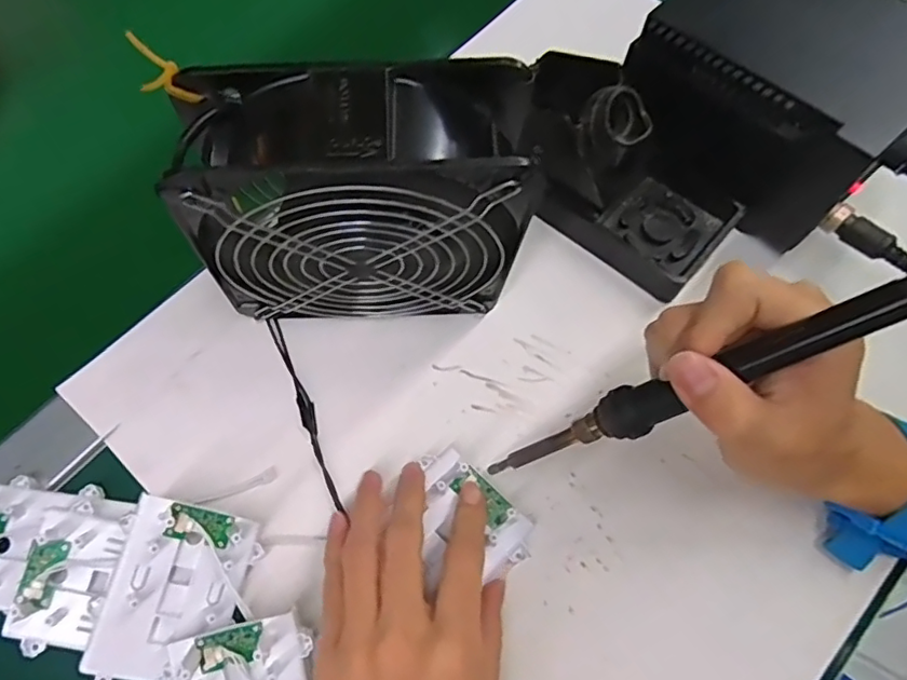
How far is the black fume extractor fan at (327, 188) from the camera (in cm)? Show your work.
Opposite edges: (158, 183), (541, 183)
Actual size ≈ 19.0 cm
Size in pixels = 541 − 158 = 383 px
Focal length ≈ 600 px
Depth = focal length × actual size / size in pixels = 600 × 19.0 / 383 = 29.8 cm
